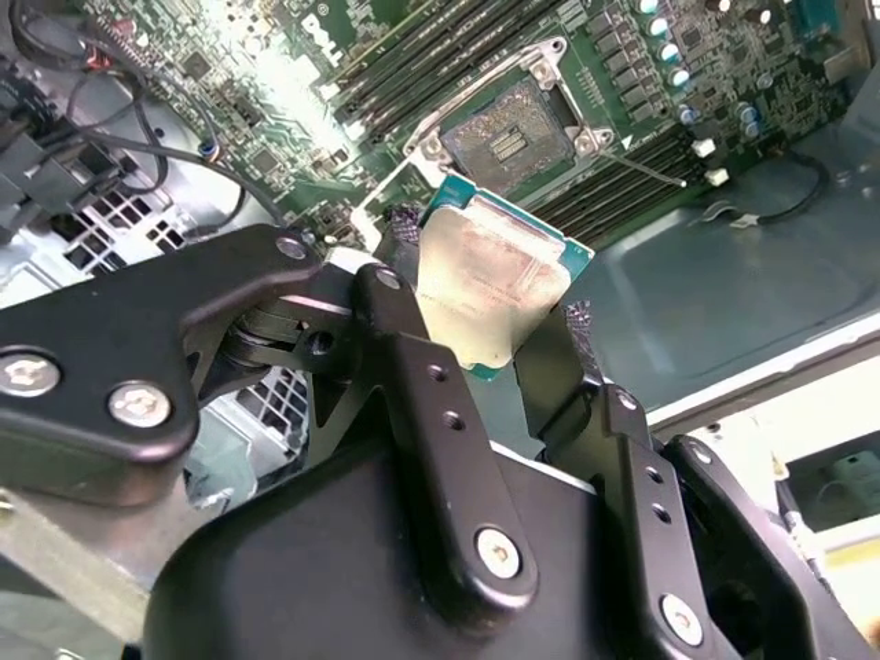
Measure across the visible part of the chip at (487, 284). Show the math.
Real size ≈ 4.1 cm
Endpoints: (418, 242), (544, 318)
Size in the image = √((544 − 418)² + (318 − 242)²) = 147 px
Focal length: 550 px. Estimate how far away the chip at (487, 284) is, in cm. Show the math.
Distance = focal length × real size ÷ size in the image = 550 × 4.1 ÷ 147 = 15.3 cm
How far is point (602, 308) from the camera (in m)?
0.306
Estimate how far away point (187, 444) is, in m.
0.063
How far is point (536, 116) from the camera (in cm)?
29.6
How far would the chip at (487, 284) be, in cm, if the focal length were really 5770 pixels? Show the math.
Distance = focal length × real size ÷ size in the image = 5770 × 4.1 ÷ 147 = 160.9 cm
